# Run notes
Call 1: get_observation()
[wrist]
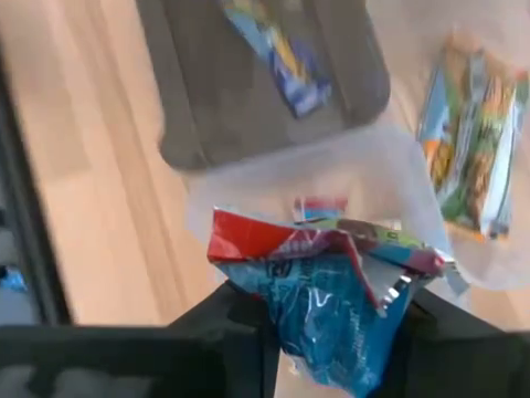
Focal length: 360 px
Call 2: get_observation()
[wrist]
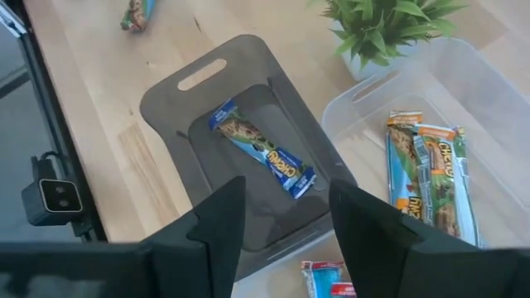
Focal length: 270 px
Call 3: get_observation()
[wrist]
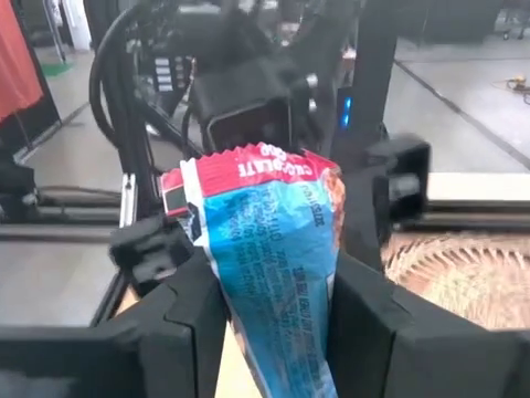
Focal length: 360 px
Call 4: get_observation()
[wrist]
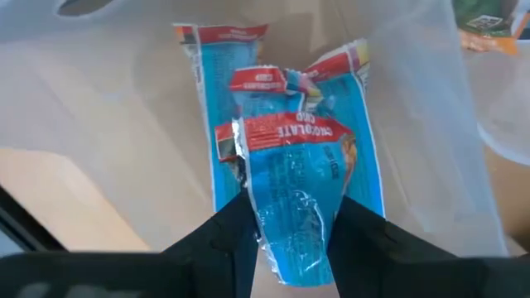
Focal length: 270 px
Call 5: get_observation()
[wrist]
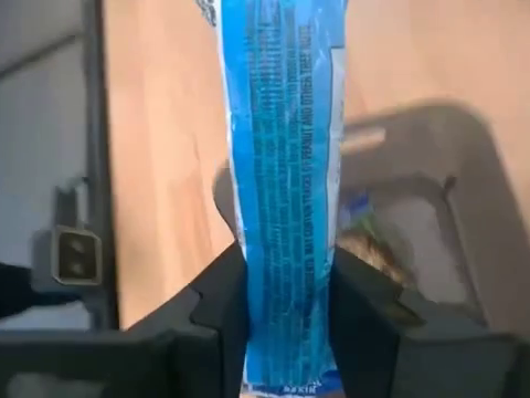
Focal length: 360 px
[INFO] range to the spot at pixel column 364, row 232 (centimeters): 22.5
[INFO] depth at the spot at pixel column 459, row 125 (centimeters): 17.7
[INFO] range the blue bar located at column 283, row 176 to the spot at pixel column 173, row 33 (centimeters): 33.3
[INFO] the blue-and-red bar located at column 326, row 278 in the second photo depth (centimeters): 23.9
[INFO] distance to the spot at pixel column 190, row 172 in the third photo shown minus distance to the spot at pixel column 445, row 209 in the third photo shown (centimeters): -55.7
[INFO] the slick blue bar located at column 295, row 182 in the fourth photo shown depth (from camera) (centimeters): 8.2
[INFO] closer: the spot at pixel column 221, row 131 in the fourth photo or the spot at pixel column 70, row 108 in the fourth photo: spot at pixel column 221, row 131 in the fourth photo
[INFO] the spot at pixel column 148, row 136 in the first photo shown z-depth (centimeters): 28.6
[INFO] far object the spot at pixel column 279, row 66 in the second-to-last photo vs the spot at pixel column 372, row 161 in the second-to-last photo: spot at pixel column 279, row 66 in the second-to-last photo
